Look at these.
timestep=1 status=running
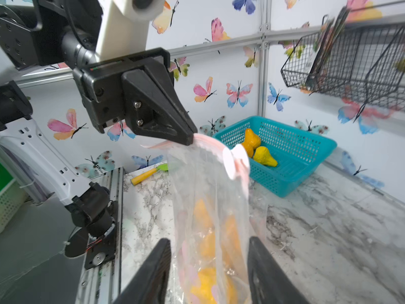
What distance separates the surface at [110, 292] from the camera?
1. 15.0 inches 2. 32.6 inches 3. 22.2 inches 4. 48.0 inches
1
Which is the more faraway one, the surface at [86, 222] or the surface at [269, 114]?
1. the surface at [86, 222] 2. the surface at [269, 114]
2
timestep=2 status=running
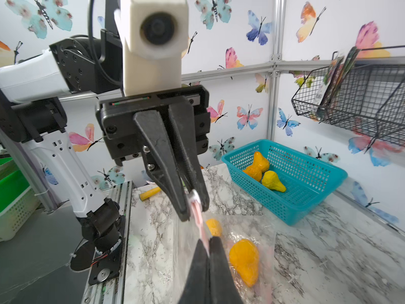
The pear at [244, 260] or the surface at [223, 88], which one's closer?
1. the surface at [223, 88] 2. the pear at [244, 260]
2
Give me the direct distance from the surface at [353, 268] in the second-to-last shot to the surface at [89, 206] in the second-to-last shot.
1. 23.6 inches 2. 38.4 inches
1
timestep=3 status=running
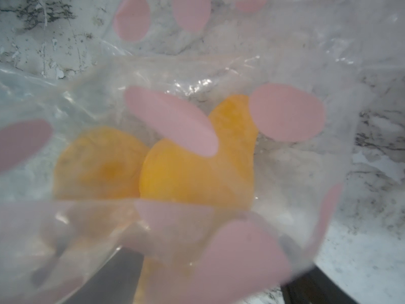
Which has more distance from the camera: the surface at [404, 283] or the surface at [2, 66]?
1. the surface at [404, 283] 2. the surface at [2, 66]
2
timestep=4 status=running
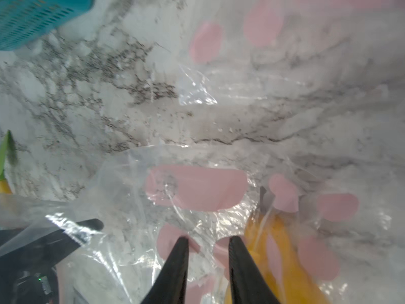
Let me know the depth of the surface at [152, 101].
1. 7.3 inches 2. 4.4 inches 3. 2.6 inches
1
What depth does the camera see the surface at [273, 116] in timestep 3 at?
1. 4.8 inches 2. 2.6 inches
1
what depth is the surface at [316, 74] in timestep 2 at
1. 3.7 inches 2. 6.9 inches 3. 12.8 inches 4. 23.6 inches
4
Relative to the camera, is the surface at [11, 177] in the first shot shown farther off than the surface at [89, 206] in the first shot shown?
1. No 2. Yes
2
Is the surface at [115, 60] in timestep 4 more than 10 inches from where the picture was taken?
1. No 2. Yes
1
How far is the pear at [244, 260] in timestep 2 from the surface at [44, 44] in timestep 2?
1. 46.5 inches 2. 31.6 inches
2
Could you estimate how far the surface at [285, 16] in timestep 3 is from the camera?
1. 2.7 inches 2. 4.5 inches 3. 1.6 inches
2
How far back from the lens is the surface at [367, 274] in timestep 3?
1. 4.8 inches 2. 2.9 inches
1
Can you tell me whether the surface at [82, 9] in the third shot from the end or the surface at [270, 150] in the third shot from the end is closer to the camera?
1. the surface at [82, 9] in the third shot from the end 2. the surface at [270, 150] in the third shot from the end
1
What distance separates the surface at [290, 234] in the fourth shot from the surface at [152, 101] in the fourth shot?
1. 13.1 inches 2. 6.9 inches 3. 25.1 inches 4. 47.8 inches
2
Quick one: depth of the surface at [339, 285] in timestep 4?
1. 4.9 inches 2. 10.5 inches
1
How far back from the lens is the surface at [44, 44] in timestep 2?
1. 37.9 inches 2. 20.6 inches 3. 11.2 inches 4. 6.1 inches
2
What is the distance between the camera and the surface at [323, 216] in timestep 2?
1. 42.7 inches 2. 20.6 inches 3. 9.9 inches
2
